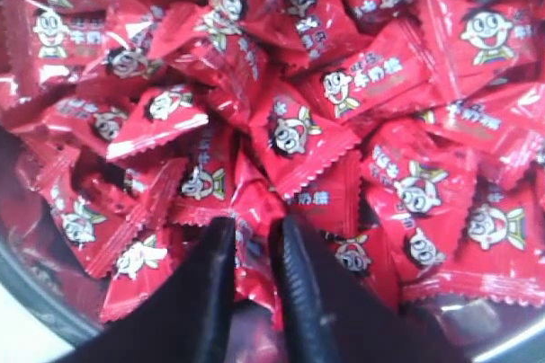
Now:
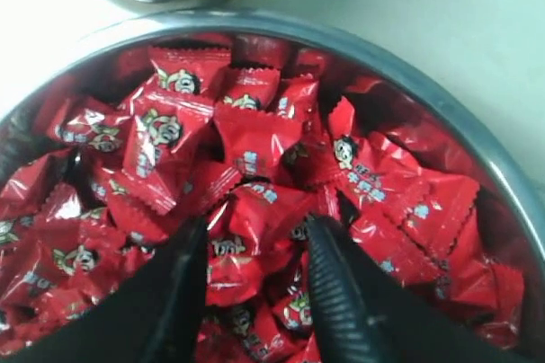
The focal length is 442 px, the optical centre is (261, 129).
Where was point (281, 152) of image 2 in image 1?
out of view
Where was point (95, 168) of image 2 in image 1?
out of view
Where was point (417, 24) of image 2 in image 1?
out of view
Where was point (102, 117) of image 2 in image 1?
out of view
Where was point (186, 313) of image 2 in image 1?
on the gripper
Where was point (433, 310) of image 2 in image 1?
on the gripper
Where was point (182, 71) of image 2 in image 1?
out of view
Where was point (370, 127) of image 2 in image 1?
out of view
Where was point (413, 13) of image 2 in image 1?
out of view
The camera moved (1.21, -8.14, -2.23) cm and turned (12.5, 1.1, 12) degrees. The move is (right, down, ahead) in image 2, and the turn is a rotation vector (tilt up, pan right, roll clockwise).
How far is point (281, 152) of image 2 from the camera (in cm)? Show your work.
Match in image 1: out of view, so can't triangulate
Depth ≈ 14.8 cm
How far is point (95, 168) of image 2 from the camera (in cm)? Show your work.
Match in image 1: out of view, so can't triangulate
Depth ≈ 18.1 cm
